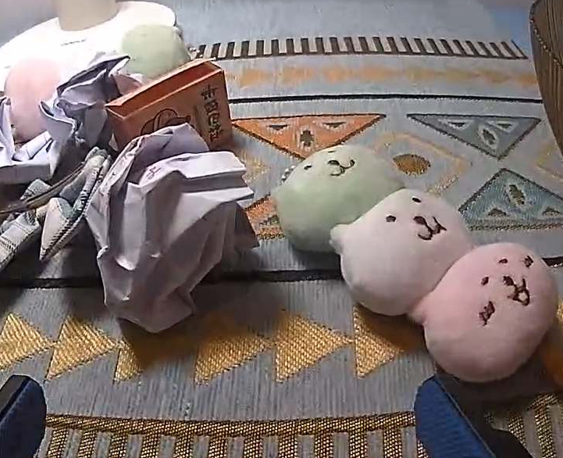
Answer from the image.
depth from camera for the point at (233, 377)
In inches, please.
5.9 in, roughly.
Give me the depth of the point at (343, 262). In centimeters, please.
Around 16.0 cm.
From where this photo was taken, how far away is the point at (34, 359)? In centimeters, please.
Roughly 15.3 cm.
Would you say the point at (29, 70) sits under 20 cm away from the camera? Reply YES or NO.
NO.
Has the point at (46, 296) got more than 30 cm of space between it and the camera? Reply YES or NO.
NO.
